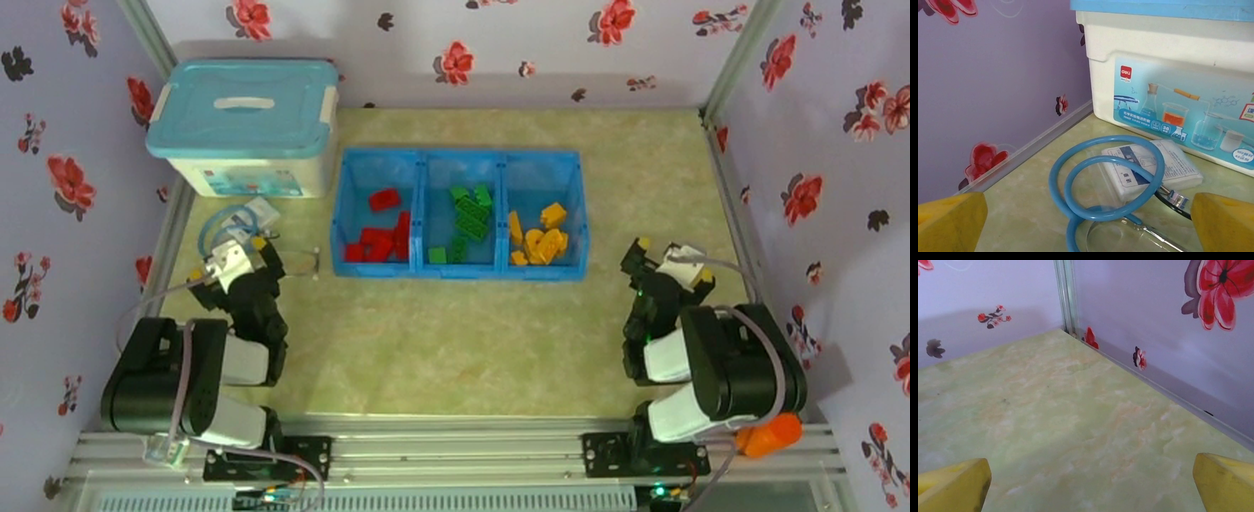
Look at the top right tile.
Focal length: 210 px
Q1. Given point <979, 148> and the white packet at <1164, 165>, return the one closer to the camera.
A1. white packet at <1164, 165>

Q2. I'd like to know which is nearer the camera: point <995, 132> or the coiled blue tube at <1091, 179>.
A2. coiled blue tube at <1091, 179>

Q3. In this picture, how far from the camera is point <1124, 53> in mm? A rough figure will do.
A3. 249

Q4. which of point <920, 132> and point <1040, 33> does the camera see from farther away
A4. point <1040, 33>

Q5. How far does point <1190, 154> sit from the coiled blue tube at <1091, 179> in mm? A rough figure will do.
A5. 138

Q6. how far between the white packet at <1164, 165> and point <995, 132>
Report lengths in mm. A rough figure will do.
A6. 241

